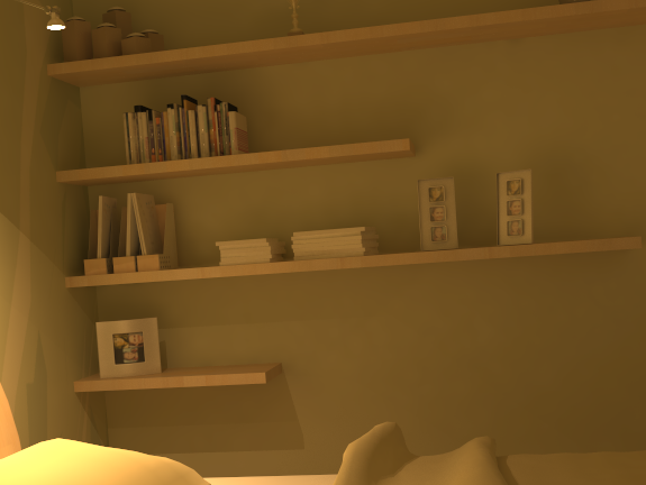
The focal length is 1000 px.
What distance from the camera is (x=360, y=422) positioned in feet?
12.7

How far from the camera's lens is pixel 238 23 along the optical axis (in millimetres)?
3942

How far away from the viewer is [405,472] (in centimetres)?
253

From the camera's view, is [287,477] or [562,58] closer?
[287,477]

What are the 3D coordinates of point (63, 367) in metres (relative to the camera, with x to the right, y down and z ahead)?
(-0.97, 0.47, 3.66)

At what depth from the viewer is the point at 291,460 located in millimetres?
3915

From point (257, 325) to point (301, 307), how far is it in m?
0.19

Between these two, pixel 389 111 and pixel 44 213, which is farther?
pixel 389 111

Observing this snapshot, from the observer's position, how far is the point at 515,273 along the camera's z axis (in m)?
3.78

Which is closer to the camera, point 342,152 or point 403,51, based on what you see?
point 342,152

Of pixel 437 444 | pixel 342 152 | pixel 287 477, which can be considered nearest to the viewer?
pixel 287 477

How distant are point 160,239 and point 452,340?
121 cm

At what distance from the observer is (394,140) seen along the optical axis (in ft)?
11.6

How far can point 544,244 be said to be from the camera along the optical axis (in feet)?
11.4

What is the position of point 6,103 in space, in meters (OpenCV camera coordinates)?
(-1.08, -0.47, 3.39)

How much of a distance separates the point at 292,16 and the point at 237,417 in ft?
5.13

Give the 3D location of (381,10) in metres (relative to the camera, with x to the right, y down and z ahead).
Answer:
(0.22, -0.88, 3.86)

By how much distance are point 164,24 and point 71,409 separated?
155cm

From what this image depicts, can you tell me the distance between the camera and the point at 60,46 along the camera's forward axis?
153 inches

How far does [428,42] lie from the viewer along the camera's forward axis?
3709 mm

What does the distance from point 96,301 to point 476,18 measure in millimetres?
1844

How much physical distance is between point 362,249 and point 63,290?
3.73 feet

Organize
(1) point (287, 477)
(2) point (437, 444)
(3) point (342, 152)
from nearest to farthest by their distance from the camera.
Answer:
(1) point (287, 477), (3) point (342, 152), (2) point (437, 444)
